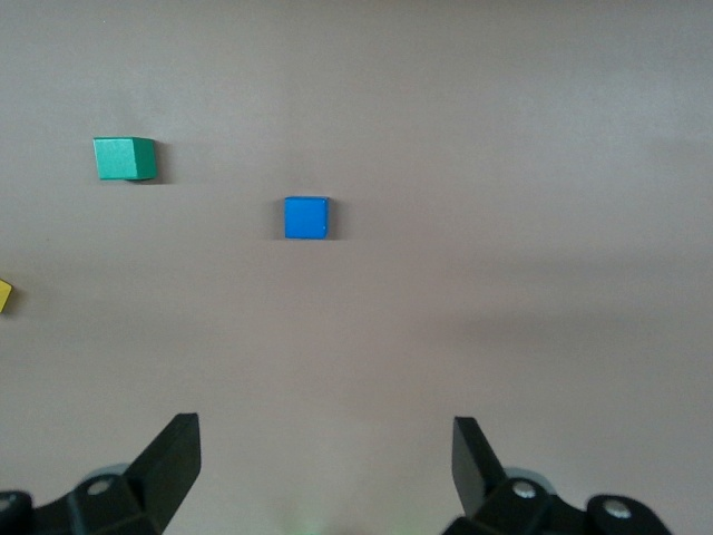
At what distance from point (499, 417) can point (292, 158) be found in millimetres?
474

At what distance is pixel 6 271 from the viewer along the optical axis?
0.598 m

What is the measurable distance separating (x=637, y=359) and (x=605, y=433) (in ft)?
0.403

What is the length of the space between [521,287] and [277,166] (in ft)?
1.202

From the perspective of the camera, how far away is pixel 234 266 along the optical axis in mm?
591

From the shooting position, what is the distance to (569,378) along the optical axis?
0.620 meters

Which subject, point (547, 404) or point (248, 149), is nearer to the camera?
point (248, 149)

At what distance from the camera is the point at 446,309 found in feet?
1.968

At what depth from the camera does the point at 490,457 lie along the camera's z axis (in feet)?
0.389

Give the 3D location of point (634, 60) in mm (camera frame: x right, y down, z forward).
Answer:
(338, -257, 525)

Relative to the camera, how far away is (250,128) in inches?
21.66

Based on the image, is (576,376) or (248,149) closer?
(248,149)

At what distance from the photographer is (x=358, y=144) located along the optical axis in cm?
55.3

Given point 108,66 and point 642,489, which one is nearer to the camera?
point 108,66

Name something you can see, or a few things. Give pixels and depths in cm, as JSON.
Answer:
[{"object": "green cube", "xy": [125, 158], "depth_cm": 51.0}, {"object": "blue cube", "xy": [305, 217], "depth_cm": 53.4}, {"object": "brown table", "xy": [535, 167], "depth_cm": 55.6}]

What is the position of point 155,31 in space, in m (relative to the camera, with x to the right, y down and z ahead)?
(-0.251, -0.292, 0.525)

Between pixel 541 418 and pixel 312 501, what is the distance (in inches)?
14.78

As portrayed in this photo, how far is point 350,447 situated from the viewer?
25.66 inches
